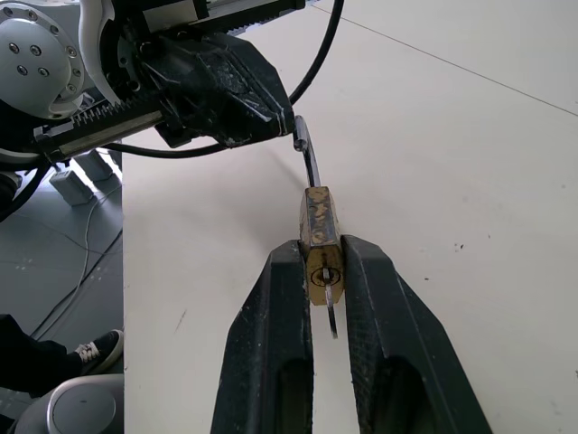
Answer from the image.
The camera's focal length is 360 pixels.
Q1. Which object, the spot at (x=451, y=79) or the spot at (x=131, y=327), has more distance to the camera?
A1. The spot at (x=451, y=79)

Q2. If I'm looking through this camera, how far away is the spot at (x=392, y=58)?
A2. 15.9 in

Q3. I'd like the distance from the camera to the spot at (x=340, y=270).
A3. 3.7 in

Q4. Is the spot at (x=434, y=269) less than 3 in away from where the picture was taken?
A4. No

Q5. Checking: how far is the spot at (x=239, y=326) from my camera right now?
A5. 2.7 in

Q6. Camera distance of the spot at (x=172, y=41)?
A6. 4.9 in

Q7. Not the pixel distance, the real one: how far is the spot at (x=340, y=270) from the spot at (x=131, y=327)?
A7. 7.7 in

